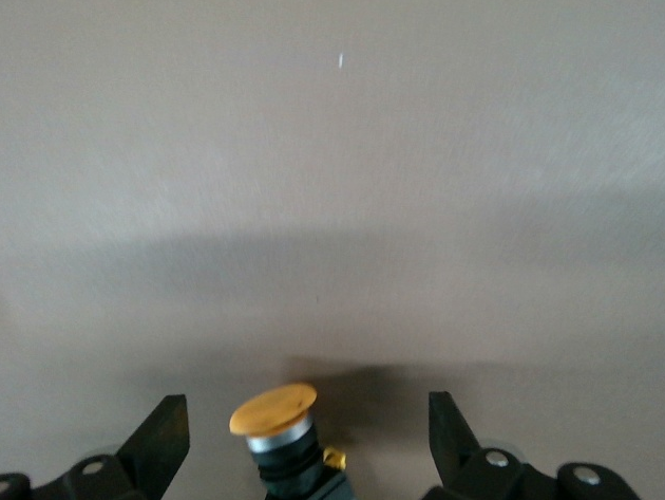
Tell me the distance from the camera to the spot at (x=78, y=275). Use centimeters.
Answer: The camera is 21.3 centimeters from the spot at (x=78, y=275).
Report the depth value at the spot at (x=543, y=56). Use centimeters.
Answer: Roughly 16.5 centimeters.
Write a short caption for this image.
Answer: Robot gripper facing a plain grey surface
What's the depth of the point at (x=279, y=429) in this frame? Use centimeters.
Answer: About 16.4 centimeters.
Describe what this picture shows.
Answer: Two black gripper fingers and an orange-tipped suction cup with a silver band are seen in front of a plain, greyish surface with soft shadows.
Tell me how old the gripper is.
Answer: Can't tell from the photo.
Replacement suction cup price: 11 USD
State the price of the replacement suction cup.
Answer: 11 USD
